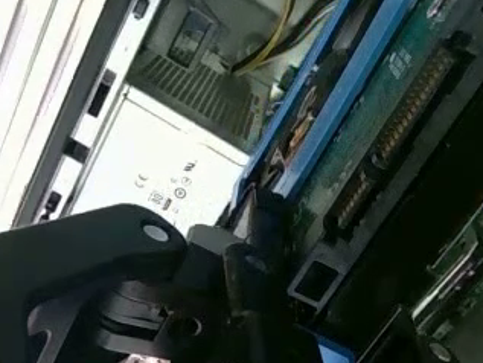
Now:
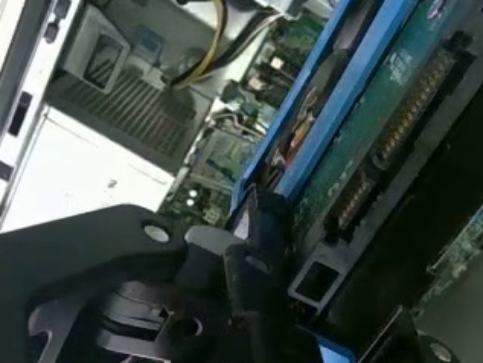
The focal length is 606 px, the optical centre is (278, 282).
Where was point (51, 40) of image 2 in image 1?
[139, 16]
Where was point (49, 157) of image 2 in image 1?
[126, 139]
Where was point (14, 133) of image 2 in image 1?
[94, 113]
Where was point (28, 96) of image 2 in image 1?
[111, 75]
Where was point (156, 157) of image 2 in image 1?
[234, 140]
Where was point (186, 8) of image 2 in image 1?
out of view
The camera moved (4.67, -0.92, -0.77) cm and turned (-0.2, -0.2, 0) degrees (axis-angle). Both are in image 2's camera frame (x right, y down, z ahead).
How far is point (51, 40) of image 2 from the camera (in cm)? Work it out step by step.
Same point in image 1: (139, 16)
Lens distortion: small
Without the rotation = (139, 16) rotated by (0.2, 0.2, 0) degrees = (141, 14)
Shift in x = 141 - 51 = 90 px
Pixels from centre = 141 - 278 = -137 px
Depth = (focal length * move right - pixels from centre * move ahead) / shift = (606 * 4.67 - (-137) * (-0.77)) / 90 = (2830.02 - 105.49) / 90 = 2724.53 / 90 = 30.3 cm
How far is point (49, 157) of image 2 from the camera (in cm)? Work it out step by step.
Same point in image 1: (126, 139)
Lens distortion: small
Without the rotation = (126, 139) rotated by (0.2, 0.2, 0) degrees = (128, 137)
Shift in x = 128 - 49 = 79 px
Pixels from centre = 128 - 278 = -150 px
Depth = (focal length * move right - pixels from centre * move ahead) / shift = (606 * 4.67 - (-150) * (-0.77)) / 79 = (2830.02 - 115.5) / 79 = 2714.52 / 79 = 34.4 cm
